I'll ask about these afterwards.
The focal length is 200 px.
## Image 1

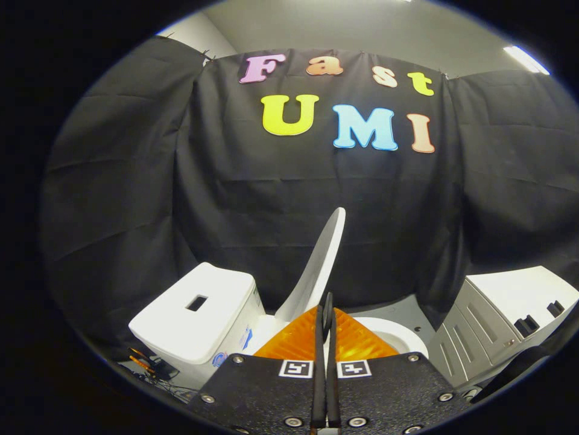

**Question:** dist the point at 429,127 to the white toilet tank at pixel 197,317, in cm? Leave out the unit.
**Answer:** 151.2

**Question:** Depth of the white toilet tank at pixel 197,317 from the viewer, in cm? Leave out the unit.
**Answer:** 31.2

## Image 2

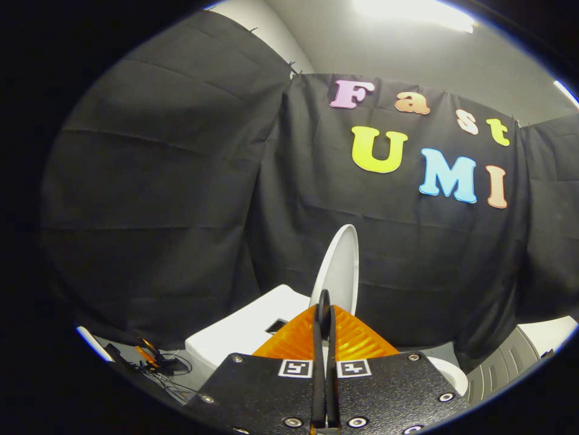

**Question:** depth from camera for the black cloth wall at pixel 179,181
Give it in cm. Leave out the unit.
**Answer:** 72.9

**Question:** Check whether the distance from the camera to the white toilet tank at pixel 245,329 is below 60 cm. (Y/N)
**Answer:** Y

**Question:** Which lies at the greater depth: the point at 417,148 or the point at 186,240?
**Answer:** point at 417,148

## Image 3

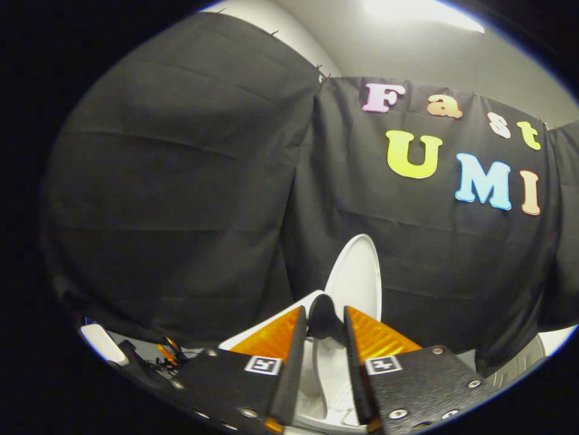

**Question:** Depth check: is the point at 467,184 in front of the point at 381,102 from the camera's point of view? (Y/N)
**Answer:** Y

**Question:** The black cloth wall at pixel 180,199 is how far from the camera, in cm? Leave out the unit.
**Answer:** 68.7

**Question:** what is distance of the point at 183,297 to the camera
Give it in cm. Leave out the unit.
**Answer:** 68.9

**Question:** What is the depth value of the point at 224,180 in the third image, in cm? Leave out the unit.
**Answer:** 82.1

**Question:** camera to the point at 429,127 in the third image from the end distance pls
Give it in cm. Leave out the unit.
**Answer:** 90.8

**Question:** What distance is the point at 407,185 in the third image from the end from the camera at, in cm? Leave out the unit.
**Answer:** 99.1

